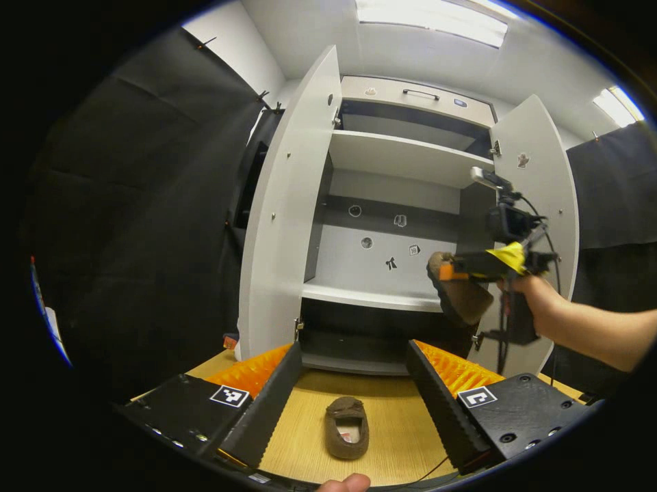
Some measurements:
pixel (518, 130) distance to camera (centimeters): 30.4
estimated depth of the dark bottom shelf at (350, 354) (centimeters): 53.1
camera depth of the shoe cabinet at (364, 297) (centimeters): 49.6
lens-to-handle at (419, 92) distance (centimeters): 48.9
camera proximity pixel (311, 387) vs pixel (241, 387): pixel (241, 387)
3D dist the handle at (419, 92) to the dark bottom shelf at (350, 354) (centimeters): 93.2
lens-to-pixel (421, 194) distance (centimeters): 72.6
